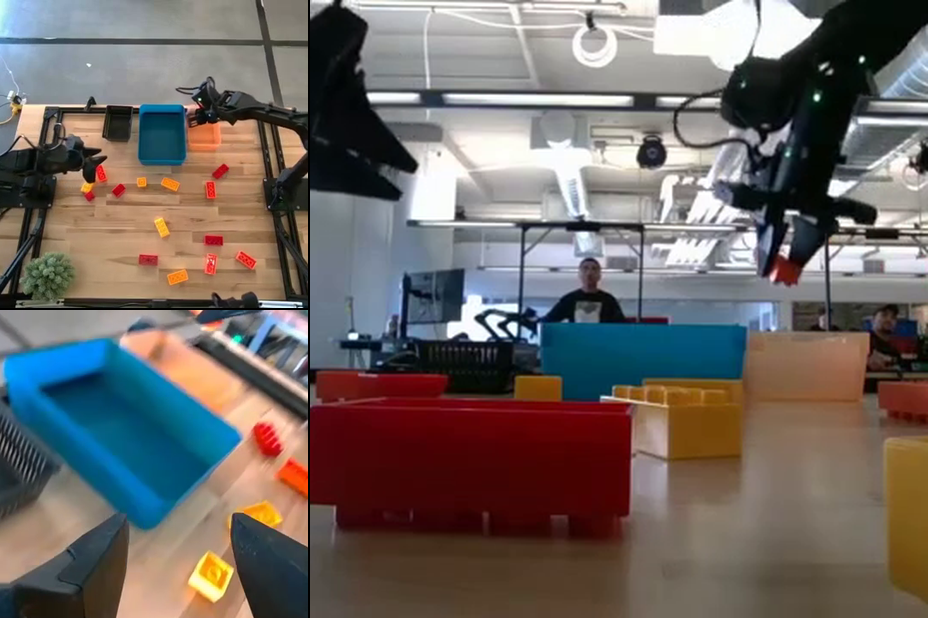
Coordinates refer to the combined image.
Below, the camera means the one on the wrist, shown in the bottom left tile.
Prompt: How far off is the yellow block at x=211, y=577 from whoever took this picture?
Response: Around 11.4 inches

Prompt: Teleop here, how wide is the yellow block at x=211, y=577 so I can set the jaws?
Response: Around 1.4 inches

